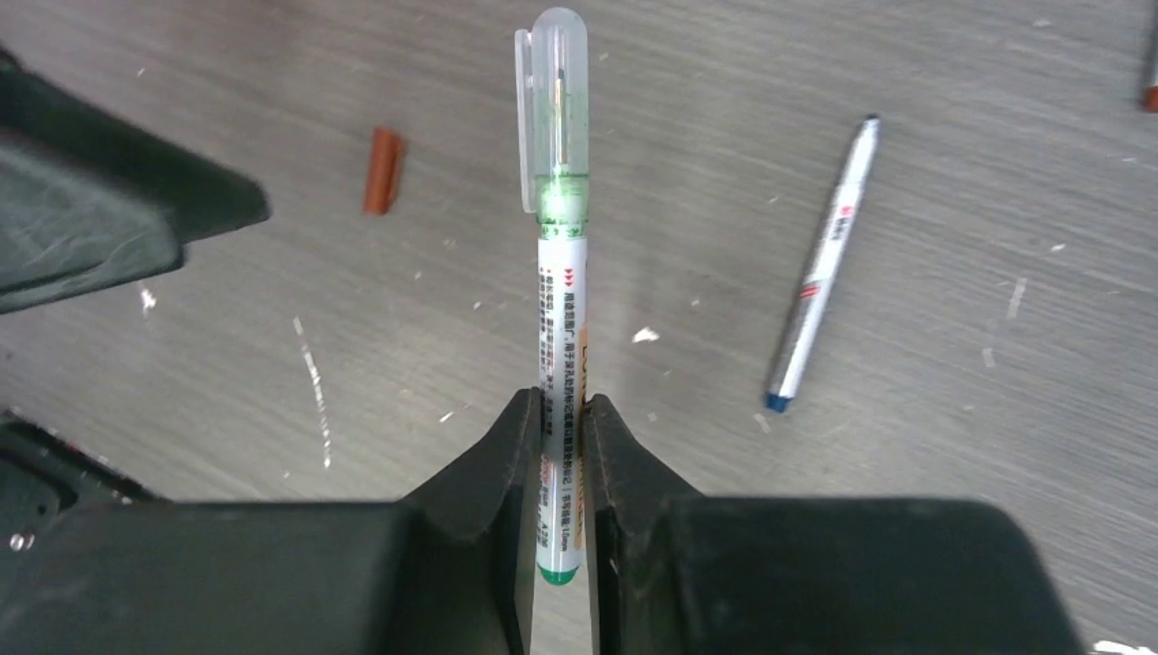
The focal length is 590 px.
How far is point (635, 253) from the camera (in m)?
0.272
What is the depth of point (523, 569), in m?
0.096
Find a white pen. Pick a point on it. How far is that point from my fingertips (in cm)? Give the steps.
Where the fingertips would meet: pixel (559, 406), depth ≈ 14.9 cm
White pen: pixel (822, 266), depth ≈ 25.0 cm
Ahead = object depth - fingertip depth = 25.0 - 14.9 = 10.1 cm
Right of the fingertips ≈ 10.9 cm
Down from the fingertips ≈ -4.7 cm
Straight-line distance = √(ahead² + right² + down²) = √(10.1² + 10.9² + (-4.7)²) = 15.6 cm
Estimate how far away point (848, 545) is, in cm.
3.3
